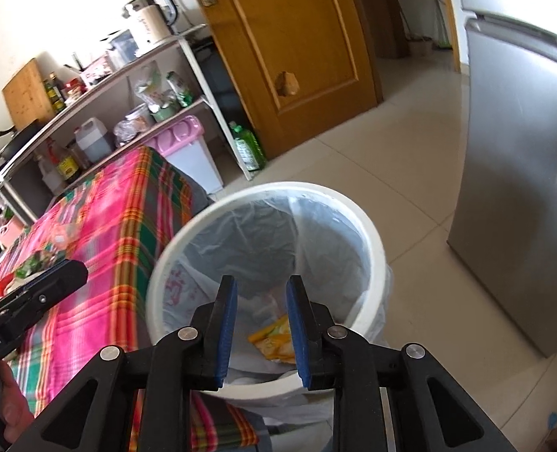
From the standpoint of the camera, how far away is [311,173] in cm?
110.3

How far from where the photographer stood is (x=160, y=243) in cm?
33.1

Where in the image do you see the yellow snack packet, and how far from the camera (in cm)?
[273, 336], 35.5 cm

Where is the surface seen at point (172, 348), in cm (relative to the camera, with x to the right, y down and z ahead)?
(-3.1, 3.7, 6.7)

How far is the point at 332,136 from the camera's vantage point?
4.122 ft

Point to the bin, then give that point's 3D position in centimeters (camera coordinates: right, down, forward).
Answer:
[370, 231], at (8.4, 0.5, 22.6)

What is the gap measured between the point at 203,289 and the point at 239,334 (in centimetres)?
8.7

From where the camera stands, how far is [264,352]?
0.334m

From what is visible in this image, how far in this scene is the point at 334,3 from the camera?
0.895 meters

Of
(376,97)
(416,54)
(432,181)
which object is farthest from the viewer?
(416,54)

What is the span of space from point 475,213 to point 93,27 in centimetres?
173.6

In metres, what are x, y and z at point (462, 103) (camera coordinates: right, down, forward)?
(1.195, -0.763, 1.202)

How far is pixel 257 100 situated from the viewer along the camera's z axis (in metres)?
1.066

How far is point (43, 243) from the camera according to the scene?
36.7 cm

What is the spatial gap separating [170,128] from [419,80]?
1.792m

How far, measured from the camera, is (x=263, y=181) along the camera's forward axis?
116.6 centimetres

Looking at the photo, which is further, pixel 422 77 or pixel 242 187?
pixel 422 77

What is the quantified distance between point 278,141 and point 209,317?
1.222m

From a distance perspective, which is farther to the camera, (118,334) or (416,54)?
(416,54)
